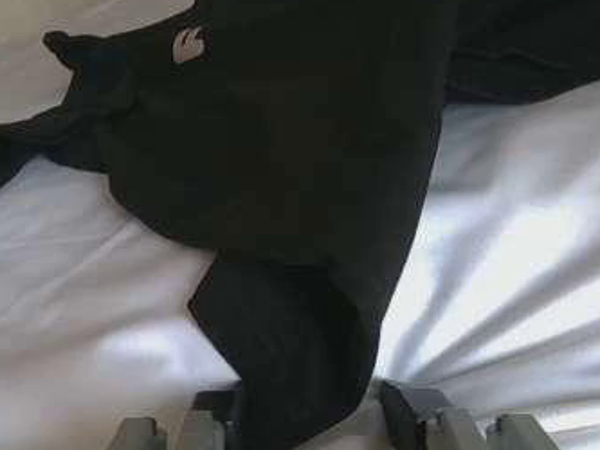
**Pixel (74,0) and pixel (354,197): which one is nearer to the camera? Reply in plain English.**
Comparing how far pixel (74,0) and pixel (354,197) are from the camera, the nearer is pixel (354,197).

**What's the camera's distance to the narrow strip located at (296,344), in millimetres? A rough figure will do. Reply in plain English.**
The narrow strip located at (296,344) is at a depth of 207 mm.

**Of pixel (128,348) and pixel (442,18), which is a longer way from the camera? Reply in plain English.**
Depth comparison of pixel (128,348) and pixel (442,18): the farther is pixel (442,18).

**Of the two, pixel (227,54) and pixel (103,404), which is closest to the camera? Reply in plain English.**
Between pixel (103,404) and pixel (227,54), the nearer to the camera turns out to be pixel (103,404).

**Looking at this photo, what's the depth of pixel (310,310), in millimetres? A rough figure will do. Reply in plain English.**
The estimated depth of pixel (310,310) from the camera is 215 mm.

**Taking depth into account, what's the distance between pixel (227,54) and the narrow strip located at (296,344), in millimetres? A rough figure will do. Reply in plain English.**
As the crow flies, pixel (227,54) to the narrow strip located at (296,344) is 326 mm.

